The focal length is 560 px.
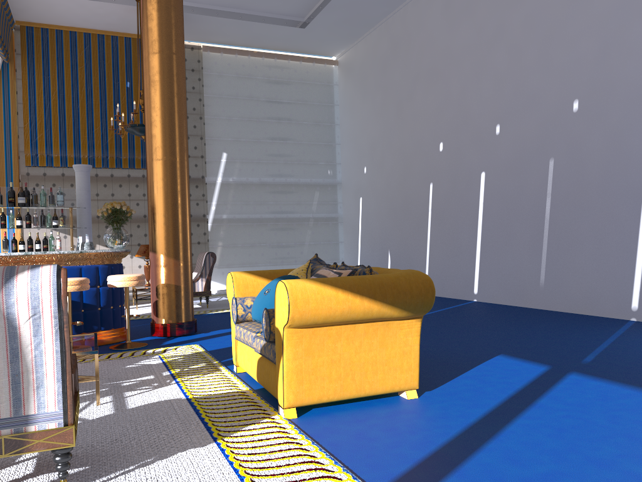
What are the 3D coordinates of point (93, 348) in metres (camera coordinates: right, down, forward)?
(-1.62, 0.68, 3.77)

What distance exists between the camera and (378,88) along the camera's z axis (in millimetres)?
12309

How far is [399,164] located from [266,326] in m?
8.57

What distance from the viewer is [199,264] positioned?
386 inches

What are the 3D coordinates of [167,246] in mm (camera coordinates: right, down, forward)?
(-1955, -7, 6579)

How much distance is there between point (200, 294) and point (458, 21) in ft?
21.2

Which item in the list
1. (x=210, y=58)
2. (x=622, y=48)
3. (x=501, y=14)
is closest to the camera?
(x=622, y=48)

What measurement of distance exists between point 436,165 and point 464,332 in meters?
4.83

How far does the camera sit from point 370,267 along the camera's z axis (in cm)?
370

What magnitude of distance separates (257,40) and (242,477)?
12.0 metres

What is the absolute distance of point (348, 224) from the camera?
13999mm

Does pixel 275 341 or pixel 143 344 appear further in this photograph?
pixel 143 344

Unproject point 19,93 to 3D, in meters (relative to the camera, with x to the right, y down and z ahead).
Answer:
(-6.50, -3.19, 11.54)

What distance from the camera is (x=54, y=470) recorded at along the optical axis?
2.63 meters

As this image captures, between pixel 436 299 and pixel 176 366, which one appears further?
pixel 436 299

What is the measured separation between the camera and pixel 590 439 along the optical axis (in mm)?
2826

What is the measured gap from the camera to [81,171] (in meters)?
7.27

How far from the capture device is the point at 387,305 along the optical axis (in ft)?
11.1

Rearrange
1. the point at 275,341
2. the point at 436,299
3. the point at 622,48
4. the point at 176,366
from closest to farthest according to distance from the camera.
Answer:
the point at 275,341
the point at 176,366
the point at 622,48
the point at 436,299

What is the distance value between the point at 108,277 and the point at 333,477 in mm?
4277

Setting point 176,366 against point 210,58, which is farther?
point 210,58

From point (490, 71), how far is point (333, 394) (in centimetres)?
707

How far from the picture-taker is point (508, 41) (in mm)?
8511
